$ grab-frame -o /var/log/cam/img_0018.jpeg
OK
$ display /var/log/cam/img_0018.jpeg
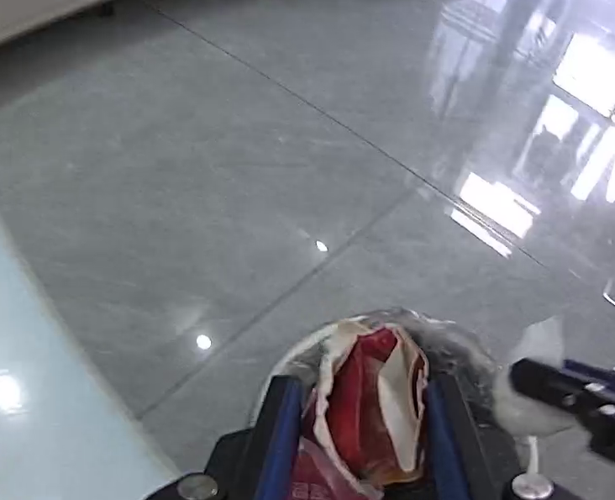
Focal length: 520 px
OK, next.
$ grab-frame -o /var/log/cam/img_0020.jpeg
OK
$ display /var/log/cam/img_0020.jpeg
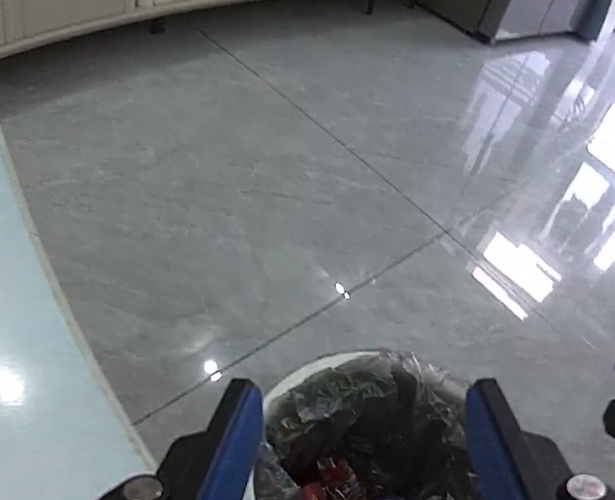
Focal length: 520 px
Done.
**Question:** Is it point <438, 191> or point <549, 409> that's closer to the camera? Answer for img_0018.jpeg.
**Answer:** point <549, 409>

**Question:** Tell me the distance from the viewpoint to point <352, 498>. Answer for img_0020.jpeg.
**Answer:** 50.0 cm

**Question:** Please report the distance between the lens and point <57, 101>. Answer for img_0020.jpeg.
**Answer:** 107.8 cm

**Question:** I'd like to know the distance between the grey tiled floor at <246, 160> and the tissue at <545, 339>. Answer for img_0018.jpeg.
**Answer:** 80.9 cm

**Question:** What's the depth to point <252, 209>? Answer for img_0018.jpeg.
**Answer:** 90.3 cm

